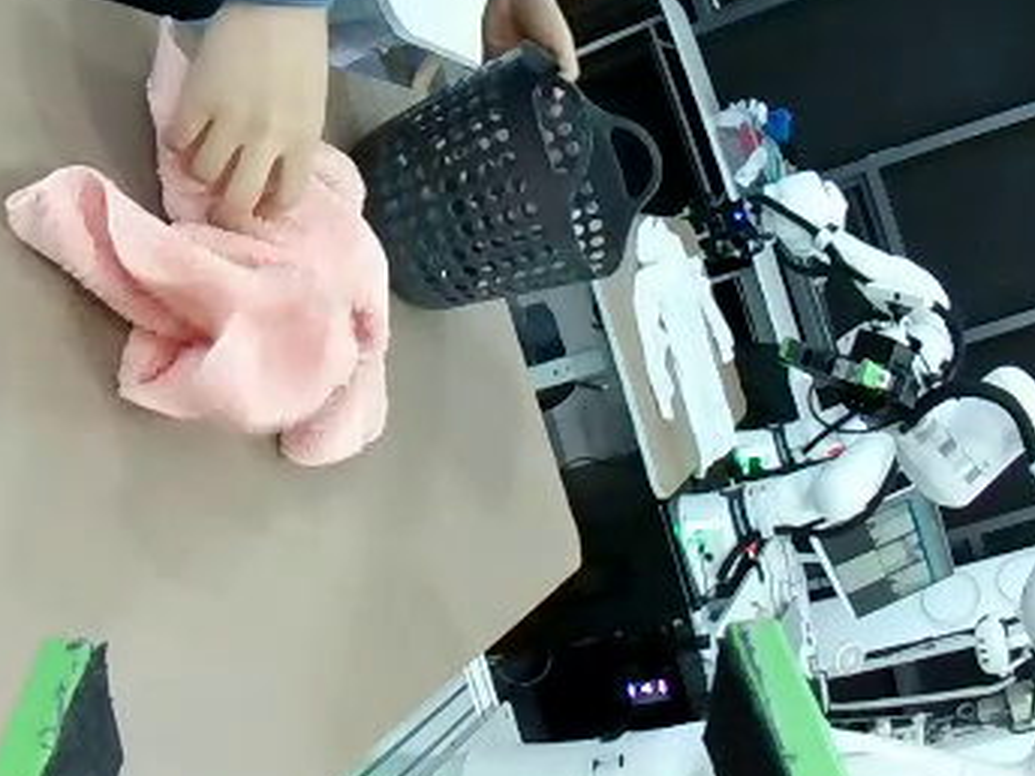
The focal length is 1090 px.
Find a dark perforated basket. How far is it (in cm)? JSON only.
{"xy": [497, 184], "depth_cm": 93.8}
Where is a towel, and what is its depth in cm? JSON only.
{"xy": [257, 335], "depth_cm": 71.7}
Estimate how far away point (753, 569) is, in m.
2.418
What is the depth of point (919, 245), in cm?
409.9
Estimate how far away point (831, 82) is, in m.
4.142
